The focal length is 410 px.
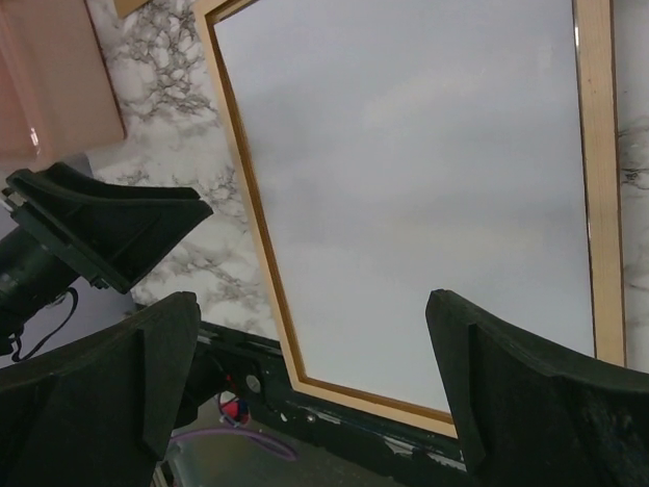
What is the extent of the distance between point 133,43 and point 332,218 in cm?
35.3

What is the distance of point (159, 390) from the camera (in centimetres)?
11.3

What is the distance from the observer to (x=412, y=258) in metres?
0.358

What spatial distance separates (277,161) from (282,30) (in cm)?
12.1

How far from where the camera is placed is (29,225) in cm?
26.8

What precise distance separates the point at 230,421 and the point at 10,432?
2.197 feet

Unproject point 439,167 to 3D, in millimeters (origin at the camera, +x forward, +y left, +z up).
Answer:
(316, -89, 59)

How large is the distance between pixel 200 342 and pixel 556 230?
20.81 inches

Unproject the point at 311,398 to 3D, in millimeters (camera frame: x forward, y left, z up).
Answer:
(512, 16, -194)

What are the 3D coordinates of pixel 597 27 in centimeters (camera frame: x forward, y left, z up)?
(21.6, -14.7, 11.6)

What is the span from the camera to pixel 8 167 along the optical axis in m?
0.493

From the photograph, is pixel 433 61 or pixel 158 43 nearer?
pixel 433 61

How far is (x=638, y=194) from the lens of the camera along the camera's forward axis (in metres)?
0.244

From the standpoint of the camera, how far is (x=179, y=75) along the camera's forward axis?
47.5 centimetres

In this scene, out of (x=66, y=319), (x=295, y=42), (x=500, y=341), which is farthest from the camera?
(x=66, y=319)

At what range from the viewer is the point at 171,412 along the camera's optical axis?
4.79 inches

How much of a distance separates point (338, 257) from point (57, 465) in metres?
0.345

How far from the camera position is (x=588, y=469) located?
0.061 meters

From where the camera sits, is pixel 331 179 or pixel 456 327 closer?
pixel 456 327

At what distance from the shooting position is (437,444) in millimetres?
409

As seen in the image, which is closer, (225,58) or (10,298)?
(10,298)

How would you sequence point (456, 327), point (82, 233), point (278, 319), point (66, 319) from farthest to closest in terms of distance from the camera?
1. point (66, 319)
2. point (278, 319)
3. point (82, 233)
4. point (456, 327)

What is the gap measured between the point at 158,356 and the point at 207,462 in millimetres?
803
